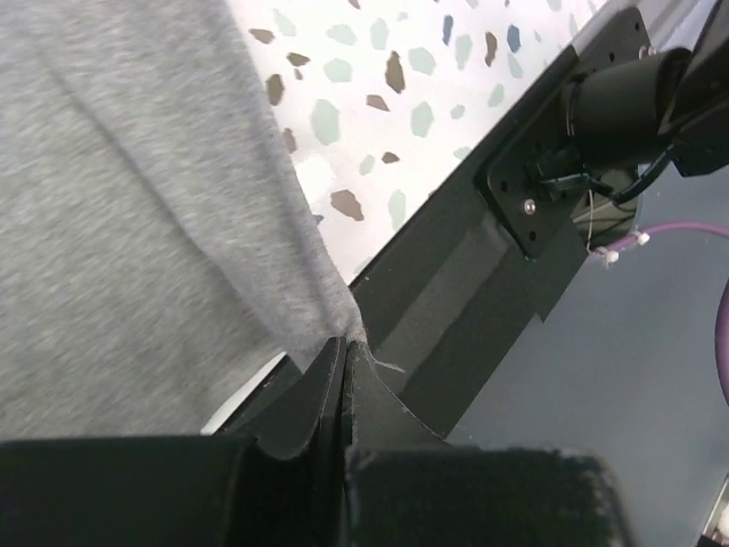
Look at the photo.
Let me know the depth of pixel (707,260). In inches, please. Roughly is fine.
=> It's about 17 inches away.
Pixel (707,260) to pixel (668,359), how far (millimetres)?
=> It's about 112 millimetres.
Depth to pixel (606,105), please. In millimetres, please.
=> Close to 259 millimetres.
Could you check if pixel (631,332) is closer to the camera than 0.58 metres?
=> Yes.
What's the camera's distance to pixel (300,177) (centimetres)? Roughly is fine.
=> 21 centimetres from the camera.
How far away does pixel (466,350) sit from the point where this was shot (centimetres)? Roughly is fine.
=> I'd estimate 27 centimetres.
